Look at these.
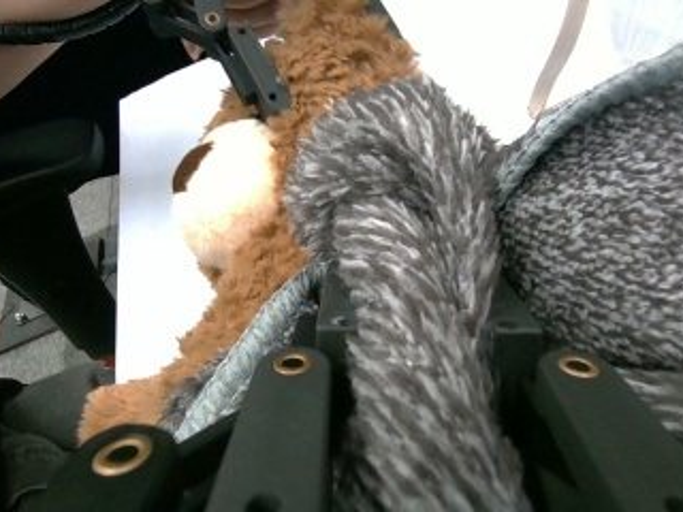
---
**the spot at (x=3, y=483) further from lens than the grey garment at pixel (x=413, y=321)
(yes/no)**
Yes

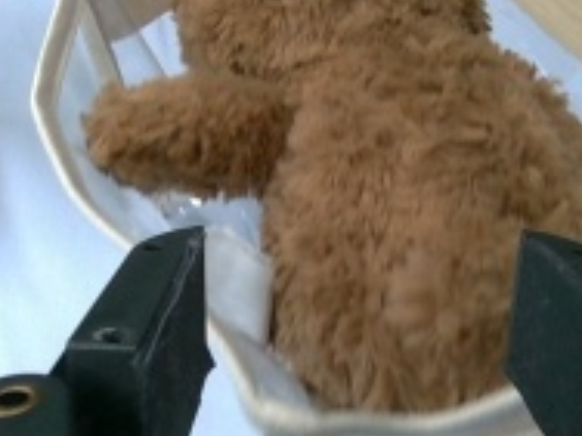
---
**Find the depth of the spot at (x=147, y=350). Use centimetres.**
7.2 cm

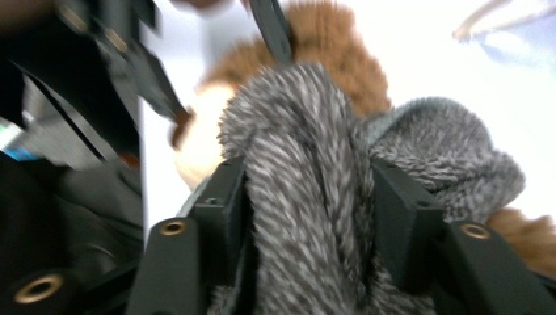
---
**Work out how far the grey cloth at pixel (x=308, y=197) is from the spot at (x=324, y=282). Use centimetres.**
2.2 cm

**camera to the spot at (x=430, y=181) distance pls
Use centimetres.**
9.4 cm

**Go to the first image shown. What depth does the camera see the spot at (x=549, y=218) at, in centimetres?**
9.0 cm

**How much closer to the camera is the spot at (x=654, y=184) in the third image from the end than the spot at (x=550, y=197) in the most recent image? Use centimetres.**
10.7 cm

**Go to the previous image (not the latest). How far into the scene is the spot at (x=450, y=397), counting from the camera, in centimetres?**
17.3 cm

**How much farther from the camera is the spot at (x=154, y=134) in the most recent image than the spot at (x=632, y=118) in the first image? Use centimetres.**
17.3 cm

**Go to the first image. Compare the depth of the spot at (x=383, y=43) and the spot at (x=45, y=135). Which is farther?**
The spot at (x=45, y=135)

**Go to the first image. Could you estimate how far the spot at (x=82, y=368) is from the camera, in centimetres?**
38.5 cm

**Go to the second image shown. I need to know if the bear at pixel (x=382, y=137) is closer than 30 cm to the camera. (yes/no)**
Yes

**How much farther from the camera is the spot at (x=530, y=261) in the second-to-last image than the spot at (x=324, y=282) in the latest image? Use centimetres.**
2.8 cm

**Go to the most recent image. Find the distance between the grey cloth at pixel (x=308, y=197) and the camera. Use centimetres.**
8.0 cm

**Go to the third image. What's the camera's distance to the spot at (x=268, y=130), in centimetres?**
9.5 cm

